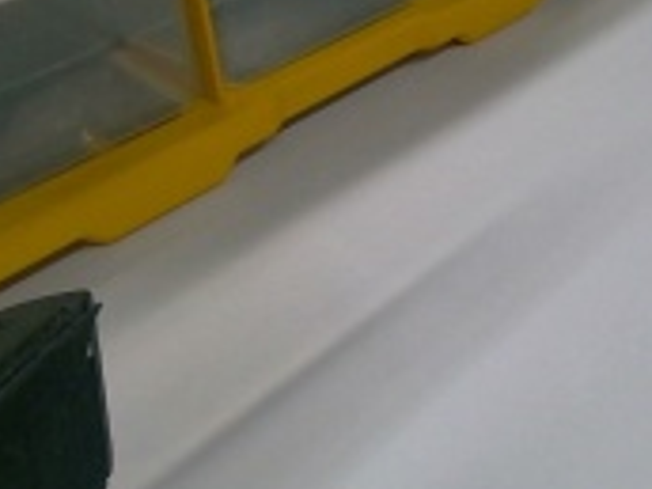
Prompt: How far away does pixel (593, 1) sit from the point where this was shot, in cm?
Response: 40.6

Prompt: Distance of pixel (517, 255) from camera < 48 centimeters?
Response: yes

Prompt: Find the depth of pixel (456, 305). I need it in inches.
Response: 9.9

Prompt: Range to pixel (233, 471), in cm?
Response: 21.3

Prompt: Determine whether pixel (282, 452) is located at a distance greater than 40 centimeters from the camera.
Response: no

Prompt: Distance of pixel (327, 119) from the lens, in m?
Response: 0.338

